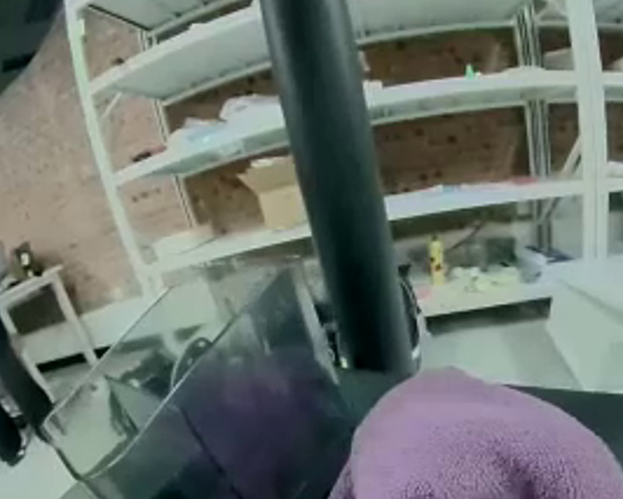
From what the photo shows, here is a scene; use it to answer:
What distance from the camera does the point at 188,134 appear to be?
158.5 cm

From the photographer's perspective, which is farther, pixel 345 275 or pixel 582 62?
pixel 582 62

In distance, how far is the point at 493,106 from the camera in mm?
1792

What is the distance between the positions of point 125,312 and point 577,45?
302.1 cm

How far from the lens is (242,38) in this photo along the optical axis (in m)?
1.536

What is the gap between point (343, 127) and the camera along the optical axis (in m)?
0.206

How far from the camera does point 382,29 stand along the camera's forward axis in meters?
1.782

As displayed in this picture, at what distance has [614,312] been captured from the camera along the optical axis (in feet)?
2.449

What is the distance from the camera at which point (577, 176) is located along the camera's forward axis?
52.42 inches

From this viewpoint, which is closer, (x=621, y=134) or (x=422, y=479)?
(x=422, y=479)

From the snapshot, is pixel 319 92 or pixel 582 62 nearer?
pixel 319 92

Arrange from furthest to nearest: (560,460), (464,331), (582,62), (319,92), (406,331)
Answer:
1. (464,331)
2. (582,62)
3. (406,331)
4. (319,92)
5. (560,460)

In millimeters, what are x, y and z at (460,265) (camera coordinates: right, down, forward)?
(752, 62, 1723)

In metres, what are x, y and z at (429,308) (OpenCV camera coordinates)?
(0.497, 0.238, 1.439)

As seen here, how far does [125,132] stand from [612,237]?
3076 millimetres

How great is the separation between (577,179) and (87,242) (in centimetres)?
296.1

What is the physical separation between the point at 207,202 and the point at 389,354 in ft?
7.162

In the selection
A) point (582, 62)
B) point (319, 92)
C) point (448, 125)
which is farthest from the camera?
point (448, 125)

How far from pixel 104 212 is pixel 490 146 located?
247.1 centimetres

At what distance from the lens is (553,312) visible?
1.111m

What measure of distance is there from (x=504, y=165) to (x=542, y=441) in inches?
83.52

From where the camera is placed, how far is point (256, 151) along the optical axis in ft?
6.997

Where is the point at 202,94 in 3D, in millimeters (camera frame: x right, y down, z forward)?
(-640, -900, 2116)
